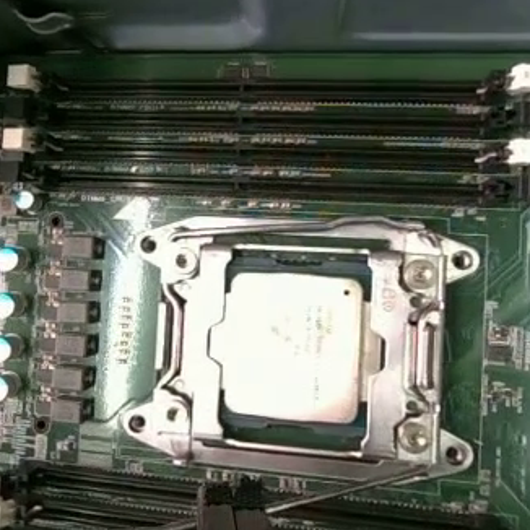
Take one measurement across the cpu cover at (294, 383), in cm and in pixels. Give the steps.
Real span ≈ 7.5 cm
Edge pixels: (292, 472), (298, 221)
Apparent span = √((298 − 292)² + (472 − 221)²) = 251 px
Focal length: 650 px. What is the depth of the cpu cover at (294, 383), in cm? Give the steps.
Distance from the camera = focal length × real span / apparent span = 650 × 7.5 / 251 = 19.4 cm
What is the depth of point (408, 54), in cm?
19.4
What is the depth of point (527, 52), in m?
0.189
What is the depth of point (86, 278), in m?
0.201
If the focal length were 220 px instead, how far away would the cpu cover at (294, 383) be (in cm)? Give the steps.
Distance from the camera = focal length × real span / apparent span = 220 × 7.5 / 251 = 6.6 cm
